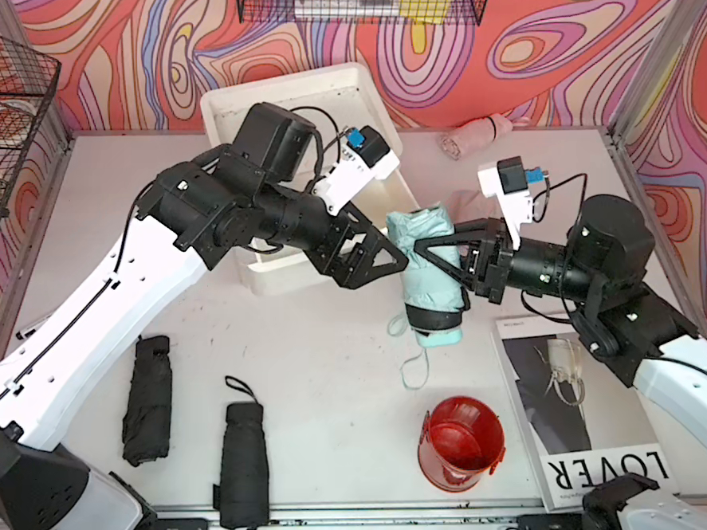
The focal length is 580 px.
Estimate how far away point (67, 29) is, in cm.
107.2
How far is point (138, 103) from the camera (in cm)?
121.0
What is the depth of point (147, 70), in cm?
115.8
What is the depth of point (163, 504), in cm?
80.3
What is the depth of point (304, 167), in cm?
56.2
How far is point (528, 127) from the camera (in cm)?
126.1
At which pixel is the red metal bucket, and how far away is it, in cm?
(462, 439), 82.1 cm
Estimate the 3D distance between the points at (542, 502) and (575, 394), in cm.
15.3
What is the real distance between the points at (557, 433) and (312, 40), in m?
0.768
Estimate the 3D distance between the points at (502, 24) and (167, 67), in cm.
64.5
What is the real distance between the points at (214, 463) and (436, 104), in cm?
79.9
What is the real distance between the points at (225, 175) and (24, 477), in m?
0.273
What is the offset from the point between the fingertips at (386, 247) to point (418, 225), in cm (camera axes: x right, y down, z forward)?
3.2, -2.7, -2.0
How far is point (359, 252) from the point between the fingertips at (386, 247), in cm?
9.8
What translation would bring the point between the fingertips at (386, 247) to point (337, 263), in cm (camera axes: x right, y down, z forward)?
-5.9, 0.7, -8.2
